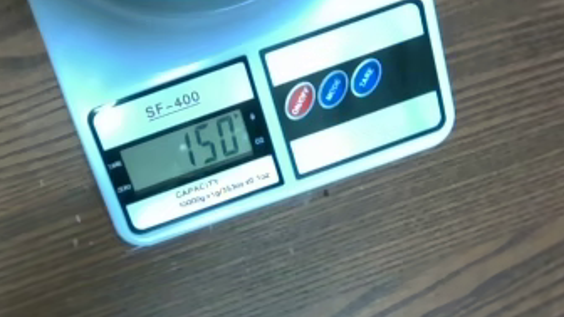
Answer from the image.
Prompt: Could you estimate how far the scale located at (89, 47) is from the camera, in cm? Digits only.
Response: 21.1

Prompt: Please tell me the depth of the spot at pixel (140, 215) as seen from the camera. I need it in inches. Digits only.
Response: 8.8

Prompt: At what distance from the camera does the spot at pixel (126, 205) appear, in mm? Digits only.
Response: 222

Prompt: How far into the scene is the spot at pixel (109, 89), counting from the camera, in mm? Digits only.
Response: 213

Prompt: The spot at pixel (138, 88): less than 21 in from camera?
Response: Yes

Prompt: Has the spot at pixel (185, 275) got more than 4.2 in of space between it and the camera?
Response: Yes

